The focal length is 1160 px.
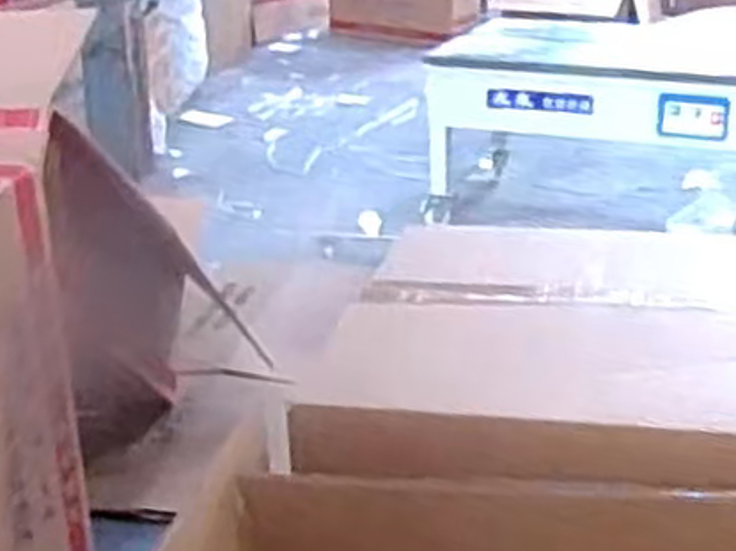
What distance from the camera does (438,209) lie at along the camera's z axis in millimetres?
2933

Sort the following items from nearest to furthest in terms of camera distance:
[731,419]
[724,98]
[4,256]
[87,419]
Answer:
[731,419] → [4,256] → [87,419] → [724,98]

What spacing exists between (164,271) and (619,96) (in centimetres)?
117.5

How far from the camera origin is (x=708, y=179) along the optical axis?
8.844ft

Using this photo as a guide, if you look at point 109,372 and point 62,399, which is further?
point 109,372

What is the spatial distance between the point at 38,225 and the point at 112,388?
509 millimetres

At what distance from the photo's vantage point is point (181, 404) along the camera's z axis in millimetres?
2037

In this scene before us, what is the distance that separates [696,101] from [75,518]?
157.8cm

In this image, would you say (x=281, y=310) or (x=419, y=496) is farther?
(x=281, y=310)

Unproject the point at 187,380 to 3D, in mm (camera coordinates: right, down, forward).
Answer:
(-316, 184, 2080)

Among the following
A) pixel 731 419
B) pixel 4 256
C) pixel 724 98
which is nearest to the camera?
pixel 731 419

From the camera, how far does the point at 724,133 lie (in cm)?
245.1

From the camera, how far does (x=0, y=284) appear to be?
134.3 centimetres

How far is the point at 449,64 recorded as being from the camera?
275.4 centimetres

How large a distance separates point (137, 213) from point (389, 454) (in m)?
0.946

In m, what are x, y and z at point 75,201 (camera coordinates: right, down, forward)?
(-0.415, -0.107, 1.695)

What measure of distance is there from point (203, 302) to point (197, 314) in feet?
0.084

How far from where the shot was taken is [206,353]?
225.7cm

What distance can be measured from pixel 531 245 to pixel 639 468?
1.160 ft

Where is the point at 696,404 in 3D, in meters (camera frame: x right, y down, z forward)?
(0.267, 0.105, 0.929)

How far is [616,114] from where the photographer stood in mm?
2609

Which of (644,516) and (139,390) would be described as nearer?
(644,516)

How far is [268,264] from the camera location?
2.604 metres
